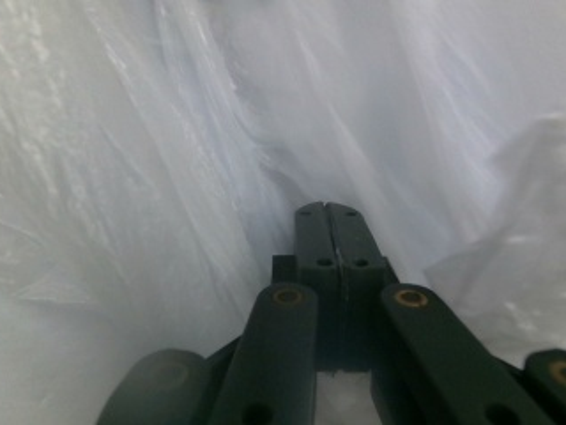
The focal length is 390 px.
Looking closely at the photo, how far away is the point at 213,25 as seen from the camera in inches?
4.63

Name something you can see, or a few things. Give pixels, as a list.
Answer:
- bag (137, 133)

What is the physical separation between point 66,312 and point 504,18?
0.167 meters

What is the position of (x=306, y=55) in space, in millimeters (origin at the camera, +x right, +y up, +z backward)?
(8, 51, -124)

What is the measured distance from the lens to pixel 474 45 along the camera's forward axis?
12.8 centimetres

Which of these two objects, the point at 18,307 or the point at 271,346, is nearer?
the point at 271,346

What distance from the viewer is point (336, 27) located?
124 mm

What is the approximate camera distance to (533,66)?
0.433 feet

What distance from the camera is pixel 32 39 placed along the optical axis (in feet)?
0.333

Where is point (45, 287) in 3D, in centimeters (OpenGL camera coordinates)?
(-6.5, -2.1, -10.6)

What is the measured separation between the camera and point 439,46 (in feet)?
0.414

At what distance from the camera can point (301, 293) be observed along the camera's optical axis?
0.071 m

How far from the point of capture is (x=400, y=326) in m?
0.063

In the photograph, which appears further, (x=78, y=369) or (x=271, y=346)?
(x=78, y=369)

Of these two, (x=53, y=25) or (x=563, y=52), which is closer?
(x=53, y=25)

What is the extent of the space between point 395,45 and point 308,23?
29 mm

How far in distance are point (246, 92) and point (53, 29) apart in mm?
53

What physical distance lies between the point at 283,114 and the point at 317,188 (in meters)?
0.023
